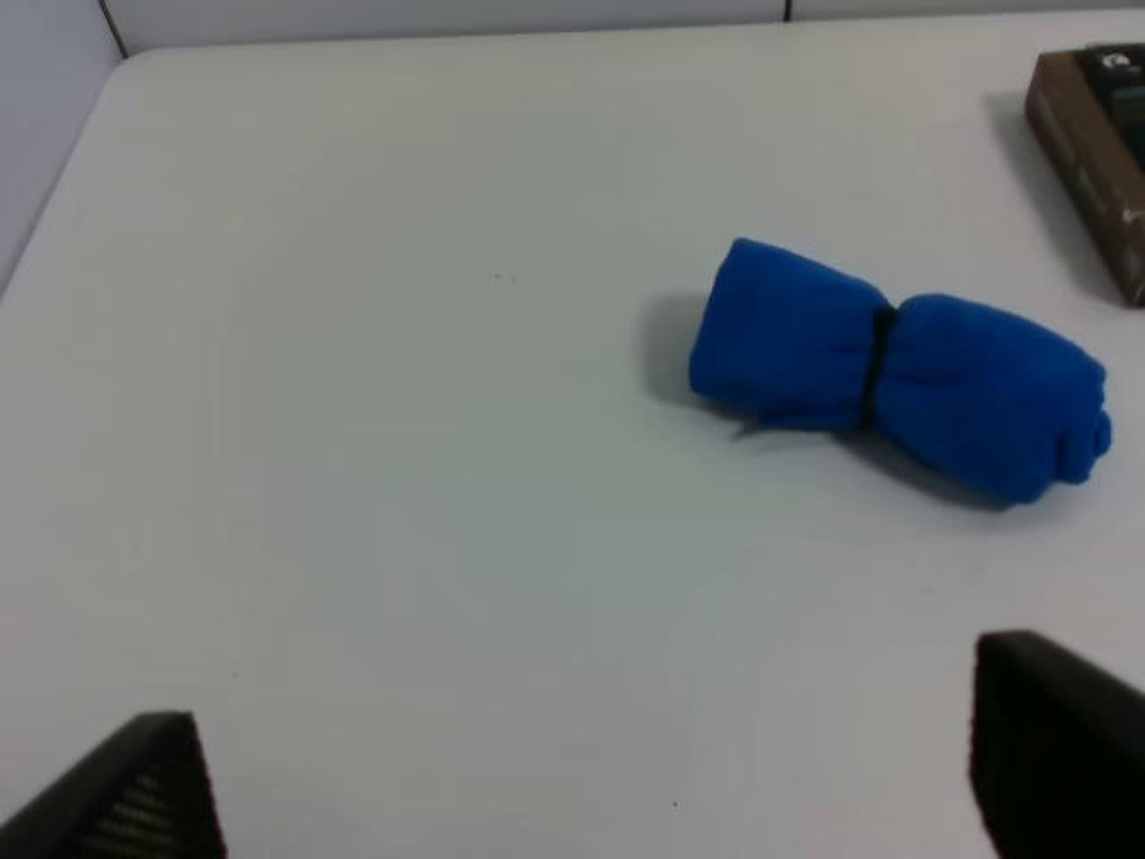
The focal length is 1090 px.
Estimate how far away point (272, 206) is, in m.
0.57
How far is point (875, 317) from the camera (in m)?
0.42
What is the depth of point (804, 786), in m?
0.35
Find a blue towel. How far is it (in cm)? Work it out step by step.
Pixel: (992, 398)
Opposite edges: (706, 313), (1109, 438)
Apparent size = sqrt((1109 - 706)^2 + (438 - 313)^2) = 422 px
Real size: about 15.7 cm
Distance = focal length * real size / apparent size = 1090 * 15.7 / 422 = 40.6 cm
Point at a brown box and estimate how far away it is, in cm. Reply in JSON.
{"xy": [1086, 151], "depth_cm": 50.7}
